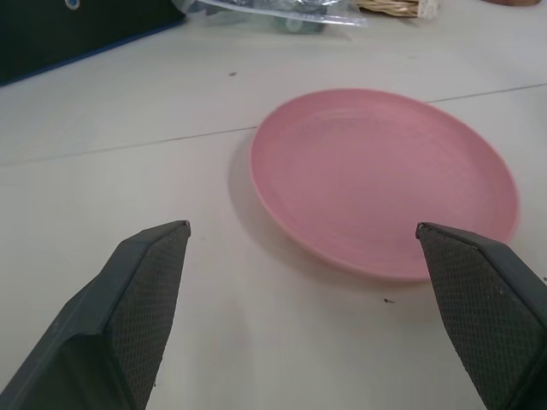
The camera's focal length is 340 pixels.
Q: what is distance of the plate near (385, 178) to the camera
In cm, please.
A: 27.7
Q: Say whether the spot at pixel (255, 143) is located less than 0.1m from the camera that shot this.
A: no
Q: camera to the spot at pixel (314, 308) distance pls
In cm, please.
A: 20.5
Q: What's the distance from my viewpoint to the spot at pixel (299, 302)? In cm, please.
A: 20.7
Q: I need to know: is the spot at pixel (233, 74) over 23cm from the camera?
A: yes
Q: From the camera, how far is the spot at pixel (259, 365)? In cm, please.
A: 18.3
